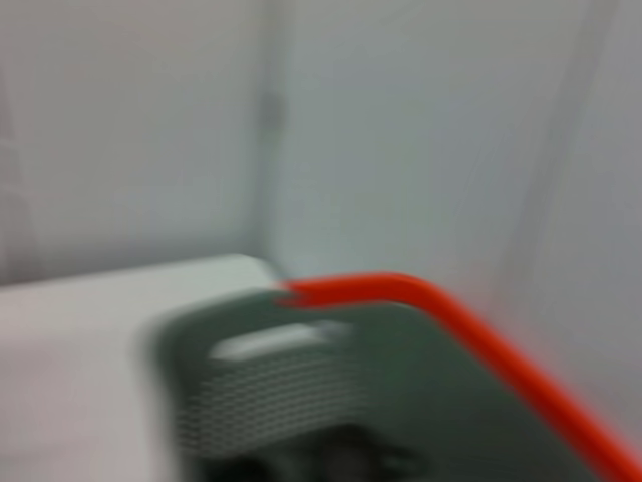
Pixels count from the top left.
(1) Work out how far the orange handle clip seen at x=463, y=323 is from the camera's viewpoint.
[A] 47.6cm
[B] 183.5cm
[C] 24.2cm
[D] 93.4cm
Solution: [A] 47.6cm
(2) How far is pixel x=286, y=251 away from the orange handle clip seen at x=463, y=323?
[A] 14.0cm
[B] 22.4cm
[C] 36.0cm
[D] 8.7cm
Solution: [C] 36.0cm
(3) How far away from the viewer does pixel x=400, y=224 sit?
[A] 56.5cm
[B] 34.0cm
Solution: [A] 56.5cm
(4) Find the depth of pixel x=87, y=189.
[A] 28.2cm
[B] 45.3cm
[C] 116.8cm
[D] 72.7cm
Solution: [D] 72.7cm
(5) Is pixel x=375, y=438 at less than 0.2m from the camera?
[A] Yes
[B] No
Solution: [B] No
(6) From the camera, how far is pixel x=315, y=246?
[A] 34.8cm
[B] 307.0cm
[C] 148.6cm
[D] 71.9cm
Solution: [D] 71.9cm
